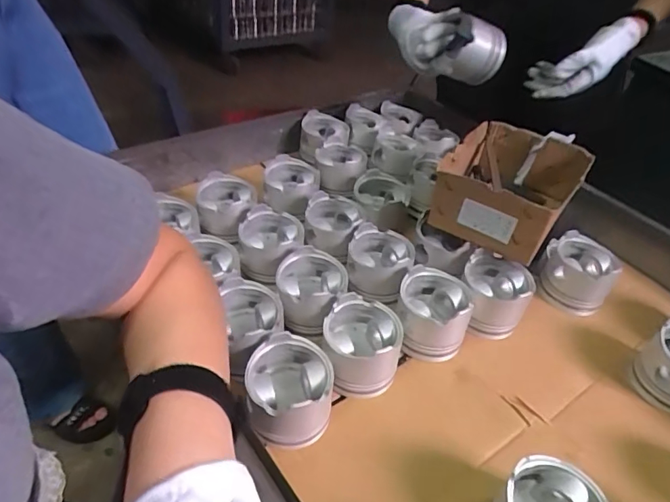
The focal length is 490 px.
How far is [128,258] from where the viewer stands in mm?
305

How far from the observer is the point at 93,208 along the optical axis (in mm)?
271

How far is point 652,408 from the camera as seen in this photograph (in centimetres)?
61.1

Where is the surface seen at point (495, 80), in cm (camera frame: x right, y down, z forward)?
(29.2, -31.1, 89.1)

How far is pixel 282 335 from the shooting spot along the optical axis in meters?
0.536

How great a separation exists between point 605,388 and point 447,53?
57.2 cm

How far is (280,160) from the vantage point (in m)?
0.828

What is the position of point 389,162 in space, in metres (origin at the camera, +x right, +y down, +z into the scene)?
(0.104, -0.168, 0.930)

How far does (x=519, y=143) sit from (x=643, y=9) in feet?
1.233

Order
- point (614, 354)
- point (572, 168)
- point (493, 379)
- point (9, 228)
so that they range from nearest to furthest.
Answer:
1. point (9, 228)
2. point (493, 379)
3. point (614, 354)
4. point (572, 168)

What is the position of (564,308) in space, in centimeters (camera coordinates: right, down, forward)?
(33.9, 8.5, 72.0)

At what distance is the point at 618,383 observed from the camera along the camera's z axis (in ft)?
2.092

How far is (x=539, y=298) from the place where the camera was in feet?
2.392

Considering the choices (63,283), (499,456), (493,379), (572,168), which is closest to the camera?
(63,283)

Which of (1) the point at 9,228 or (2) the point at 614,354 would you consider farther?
(2) the point at 614,354

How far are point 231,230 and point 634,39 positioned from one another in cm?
75.8

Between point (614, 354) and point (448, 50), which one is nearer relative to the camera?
point (614, 354)

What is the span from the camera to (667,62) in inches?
67.80

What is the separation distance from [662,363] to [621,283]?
0.702ft

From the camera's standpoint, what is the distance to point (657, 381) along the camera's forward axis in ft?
1.992

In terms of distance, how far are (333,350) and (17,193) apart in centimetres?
37.6

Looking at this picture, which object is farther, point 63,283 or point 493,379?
point 493,379

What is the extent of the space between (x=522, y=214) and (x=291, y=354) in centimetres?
34.0
